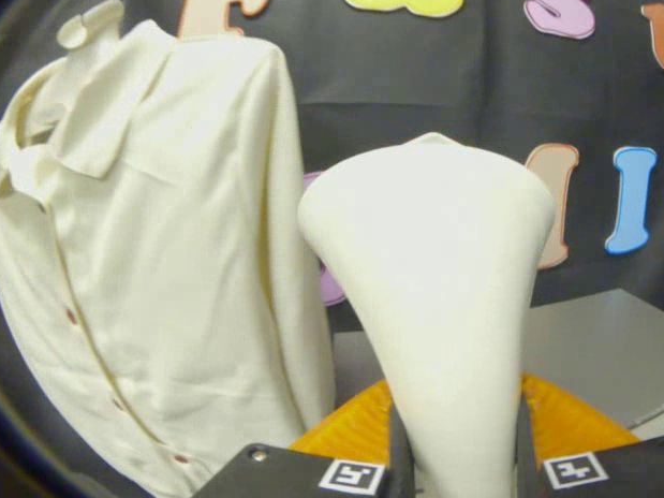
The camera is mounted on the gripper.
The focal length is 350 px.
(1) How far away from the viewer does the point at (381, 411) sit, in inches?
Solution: roughly 4.4 inches
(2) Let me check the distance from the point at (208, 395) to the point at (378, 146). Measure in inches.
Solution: roughly 19.8 inches
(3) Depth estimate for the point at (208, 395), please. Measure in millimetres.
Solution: roughly 244 millimetres
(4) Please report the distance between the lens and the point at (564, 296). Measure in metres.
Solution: roughly 0.645 metres
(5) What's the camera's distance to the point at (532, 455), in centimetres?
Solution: roughly 6.7 centimetres
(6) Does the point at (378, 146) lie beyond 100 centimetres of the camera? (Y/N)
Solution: N
